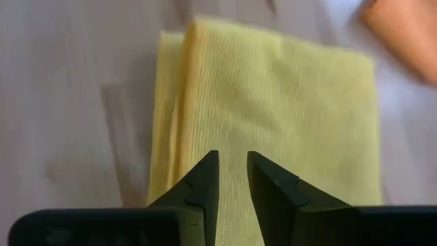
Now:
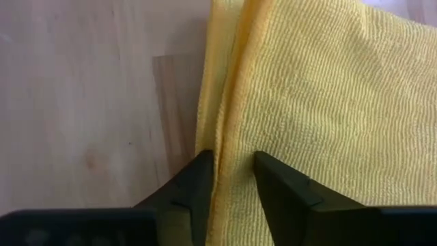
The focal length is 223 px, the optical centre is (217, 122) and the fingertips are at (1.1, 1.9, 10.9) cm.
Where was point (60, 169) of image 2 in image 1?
[27, 179]
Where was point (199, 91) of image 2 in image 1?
[153, 111]
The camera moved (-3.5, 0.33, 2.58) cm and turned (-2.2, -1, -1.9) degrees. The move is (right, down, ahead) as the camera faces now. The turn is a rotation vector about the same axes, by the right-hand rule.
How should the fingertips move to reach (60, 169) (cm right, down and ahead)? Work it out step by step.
Match in image 1: (27, 179)
Lens distortion: small, but there's too little parallax to triangulate reliably
Estimated depth ~ 9.9 cm
Right of the camera ~ -7.1 cm
Down from the camera ~ 2.1 cm
From the fingertips = (right, down, depth) - fingertips = (-7.1, 2.1, 9.9) - (1.1, 1.9, 10.9) = (-8.2, 0.2, -1.0) cm
Is that point where the fingertips would close? no
